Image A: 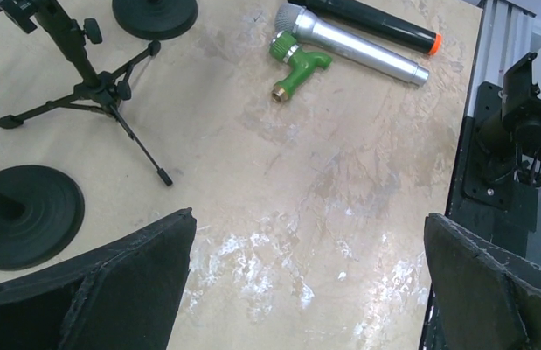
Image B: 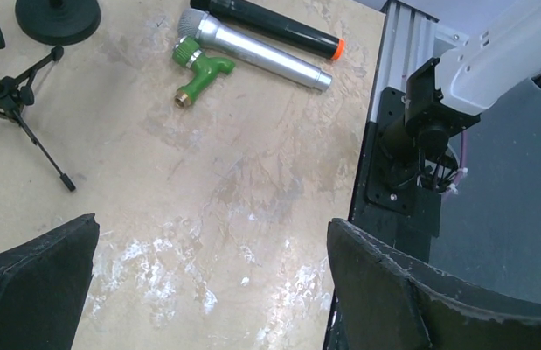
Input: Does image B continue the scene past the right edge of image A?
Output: yes
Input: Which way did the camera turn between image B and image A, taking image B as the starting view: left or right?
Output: left
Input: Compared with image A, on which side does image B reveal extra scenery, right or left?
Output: right
